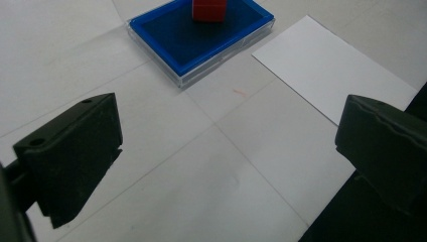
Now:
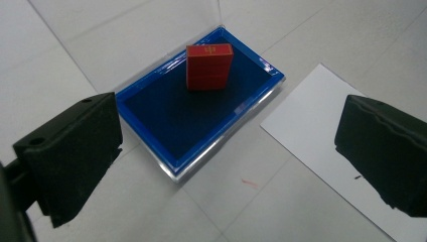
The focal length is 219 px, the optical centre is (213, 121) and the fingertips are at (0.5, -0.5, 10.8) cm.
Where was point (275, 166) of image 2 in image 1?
[262, 83]
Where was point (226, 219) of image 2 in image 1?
[218, 114]
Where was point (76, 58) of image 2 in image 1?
out of view
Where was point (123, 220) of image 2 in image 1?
[136, 108]
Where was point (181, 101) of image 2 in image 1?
[187, 28]
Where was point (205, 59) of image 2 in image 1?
out of view
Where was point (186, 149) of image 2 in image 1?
[190, 59]
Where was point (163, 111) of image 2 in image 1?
[172, 33]
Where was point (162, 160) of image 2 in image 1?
[170, 66]
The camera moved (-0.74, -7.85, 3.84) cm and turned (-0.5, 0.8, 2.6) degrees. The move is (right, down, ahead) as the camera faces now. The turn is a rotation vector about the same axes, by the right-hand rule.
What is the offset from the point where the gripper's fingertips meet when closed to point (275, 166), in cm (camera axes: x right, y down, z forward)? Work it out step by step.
Match in image 1: (262, 83)
Lens distortion: small
Without the rotation = (262, 83) rotated by (0.5, -0.8, -2.6) degrees = (257, 79)
Disparity in y = 79 - 166 = -87 px
Pixels from centre = 79 - 121 = -42 px
Depth = (focal length × move down - pixels from centre × move ahead) / disparity = (219 × (-7.85) - (-42) × 3.84) / (-87) = (-1719.15 - (-161.28)) / (-87) = -1557.87 / (-87) = 17.9 cm
Right of the camera = (x - centre x) × depth / focal length = (275 - 213) × 17.9 / 219 = 5.1 cm
Down from the camera = (y - centre y) × depth / focal length = (166 - 121) × 17.9 / 219 = 3.7 cm
Offset = (right, down, depth) - fingertips = (5.1, 3.7, 17.9) - (0.5, -0.5, 10.8) = (4.6, 4.2, 7.1) cm
Would the fingertips close on that exact spot? no
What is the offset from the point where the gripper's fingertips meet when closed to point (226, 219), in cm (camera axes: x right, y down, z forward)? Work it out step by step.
Match in image 1: (218, 114)
Lens distortion: small
Without the rotation = (218, 114) rotated by (0.5, -0.8, -2.6) degrees = (215, 112)
Disparity in y = 112 - 219 = -107 px
Pixels from centre = 112 - 121 = -9 px
Depth = (focal length × move down - pixels from centre × move ahead) / disparity = (219 × (-7.85) - (-9) × 3.84) / (-107) = (-1719.15 - (-34.56)) / (-107) = -1684.59 / (-107) = 15.7 cm
Right of the camera = (x - centre x) × depth / focal length = (226 - 213) × 15.7 / 219 = 0.9 cm
Down from the camera = (y - centre y) × depth / focal length = (219 - 121) × 15.7 / 219 = 7.0 cm
Offset = (right, down, depth) - fingertips = (0.9, 7.0, 15.7) - (0.5, -0.5, 10.8) = (0.4, 7.5, 4.9) cm
Would the fingertips close on that exact spot? no
